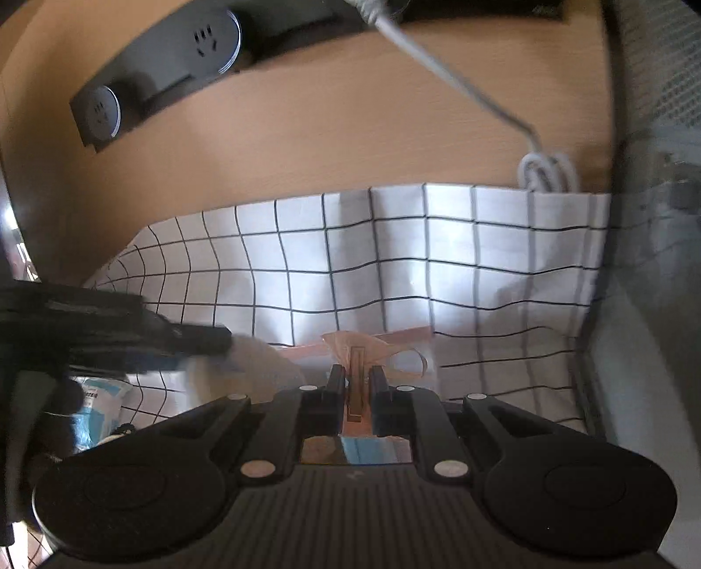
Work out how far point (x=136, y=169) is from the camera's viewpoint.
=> 30.2 centimeters
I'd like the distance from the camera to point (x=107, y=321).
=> 12.5 centimeters
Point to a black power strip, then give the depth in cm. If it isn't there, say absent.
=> (x=166, y=66), 21.4 centimeters
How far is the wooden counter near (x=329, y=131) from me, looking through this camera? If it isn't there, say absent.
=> 24.7 centimeters
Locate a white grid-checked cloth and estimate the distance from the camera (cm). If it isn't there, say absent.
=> (x=439, y=263), 27.5 centimeters
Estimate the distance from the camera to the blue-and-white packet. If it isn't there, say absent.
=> 31.5 centimeters
